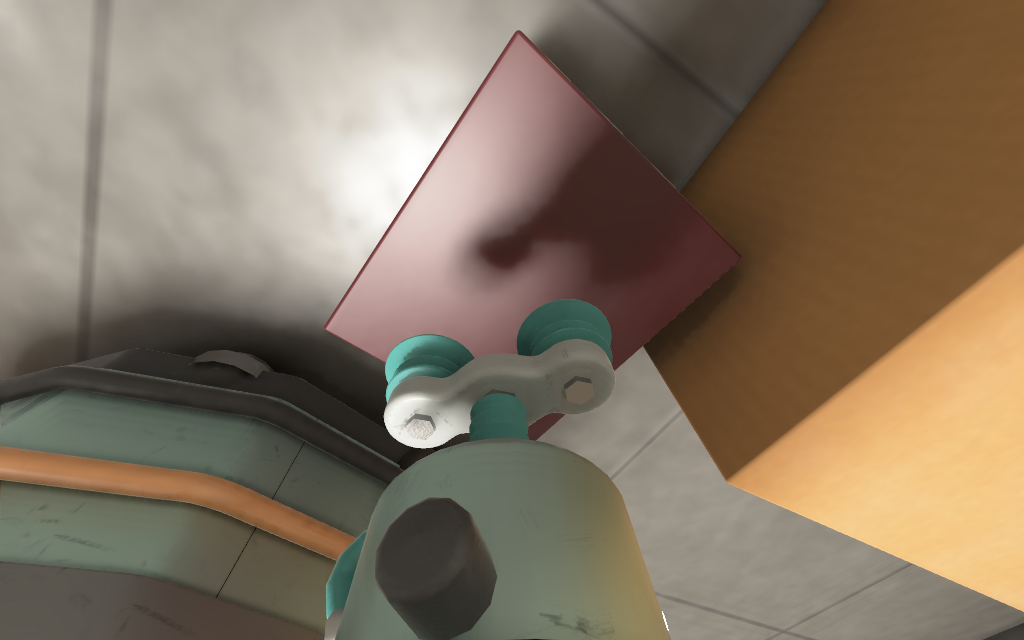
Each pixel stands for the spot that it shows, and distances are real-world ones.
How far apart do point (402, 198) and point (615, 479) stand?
43.6 centimetres

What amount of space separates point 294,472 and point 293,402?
6.8 centimetres

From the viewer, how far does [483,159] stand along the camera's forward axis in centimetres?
17.7

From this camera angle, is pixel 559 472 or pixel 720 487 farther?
pixel 720 487

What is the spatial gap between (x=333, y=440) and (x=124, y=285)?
0.246 meters

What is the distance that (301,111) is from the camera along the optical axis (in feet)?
0.935

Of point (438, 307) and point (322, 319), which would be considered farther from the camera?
point (322, 319)

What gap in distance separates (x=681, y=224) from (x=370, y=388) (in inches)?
13.87

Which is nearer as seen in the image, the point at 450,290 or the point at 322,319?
the point at 450,290

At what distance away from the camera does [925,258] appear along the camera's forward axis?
0.145 m

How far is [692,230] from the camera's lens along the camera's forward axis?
198mm

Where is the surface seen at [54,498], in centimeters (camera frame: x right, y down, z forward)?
(-27.0, 10.5, 22.2)

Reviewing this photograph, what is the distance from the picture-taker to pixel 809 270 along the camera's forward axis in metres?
0.186

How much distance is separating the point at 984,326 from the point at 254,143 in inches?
16.83

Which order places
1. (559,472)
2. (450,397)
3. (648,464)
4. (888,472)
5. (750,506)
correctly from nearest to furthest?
(559,472)
(450,397)
(888,472)
(648,464)
(750,506)

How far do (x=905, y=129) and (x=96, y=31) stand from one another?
484 millimetres

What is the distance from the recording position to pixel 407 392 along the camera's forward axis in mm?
109

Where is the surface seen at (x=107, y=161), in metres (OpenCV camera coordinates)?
(-0.318, -0.124, 0.297)

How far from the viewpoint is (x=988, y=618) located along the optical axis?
0.766 m

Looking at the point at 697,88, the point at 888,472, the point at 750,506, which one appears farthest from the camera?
the point at 750,506

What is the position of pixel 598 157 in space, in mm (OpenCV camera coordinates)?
(41, -77, 178)

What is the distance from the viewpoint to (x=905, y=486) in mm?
181

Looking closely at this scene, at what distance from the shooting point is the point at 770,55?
0.279m
